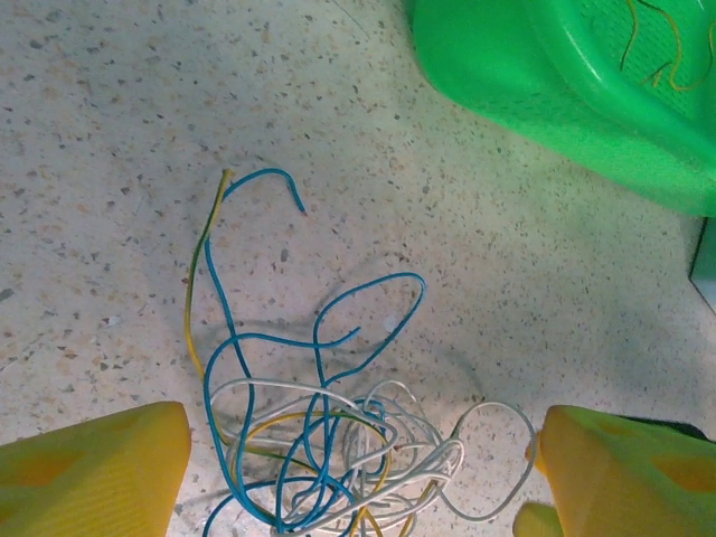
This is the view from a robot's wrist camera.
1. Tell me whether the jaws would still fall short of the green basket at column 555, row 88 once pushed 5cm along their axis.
yes
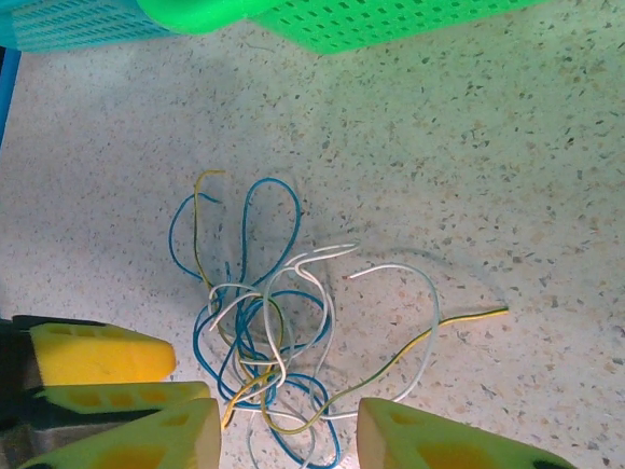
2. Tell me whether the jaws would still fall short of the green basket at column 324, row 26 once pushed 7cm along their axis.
yes
